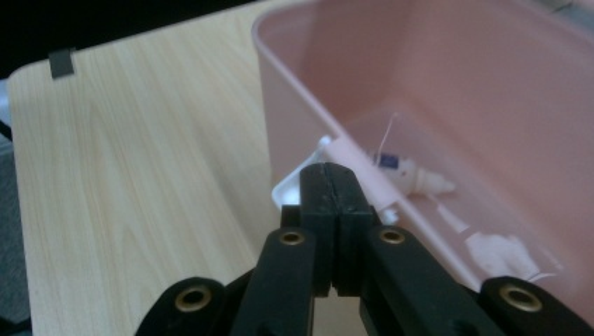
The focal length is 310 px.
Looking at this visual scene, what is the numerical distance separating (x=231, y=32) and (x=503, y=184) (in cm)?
32.7

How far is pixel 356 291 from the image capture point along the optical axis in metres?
0.076

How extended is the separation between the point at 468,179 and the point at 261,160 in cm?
17.6

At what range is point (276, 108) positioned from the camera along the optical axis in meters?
0.174

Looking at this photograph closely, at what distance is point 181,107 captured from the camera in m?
0.300

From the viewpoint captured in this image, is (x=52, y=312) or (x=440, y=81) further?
(x=440, y=81)

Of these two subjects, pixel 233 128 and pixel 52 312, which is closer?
pixel 52 312

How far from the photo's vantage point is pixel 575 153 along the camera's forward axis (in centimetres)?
18.6

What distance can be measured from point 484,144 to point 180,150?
253mm

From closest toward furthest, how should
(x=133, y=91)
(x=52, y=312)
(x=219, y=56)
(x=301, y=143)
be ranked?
(x=301, y=143) → (x=52, y=312) → (x=133, y=91) → (x=219, y=56)

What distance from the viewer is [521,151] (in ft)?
0.702

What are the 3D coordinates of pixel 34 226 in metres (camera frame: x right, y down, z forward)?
(-0.199, 0.044, 0.230)

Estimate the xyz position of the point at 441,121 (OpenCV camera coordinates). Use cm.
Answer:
(12.6, -4.1, 26.2)

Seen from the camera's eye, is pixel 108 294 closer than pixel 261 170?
Yes

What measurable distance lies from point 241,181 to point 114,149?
121 mm

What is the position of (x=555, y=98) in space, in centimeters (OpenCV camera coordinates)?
(15.7, -4.2, 18.3)

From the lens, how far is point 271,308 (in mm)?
51

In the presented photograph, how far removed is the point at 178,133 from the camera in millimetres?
281

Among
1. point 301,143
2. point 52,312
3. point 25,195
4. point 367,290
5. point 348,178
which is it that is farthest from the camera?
point 25,195

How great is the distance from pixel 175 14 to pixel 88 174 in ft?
1.037

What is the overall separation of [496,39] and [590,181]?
10.5 centimetres

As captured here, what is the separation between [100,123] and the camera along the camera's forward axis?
28.6 centimetres

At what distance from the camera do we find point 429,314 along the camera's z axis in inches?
1.92
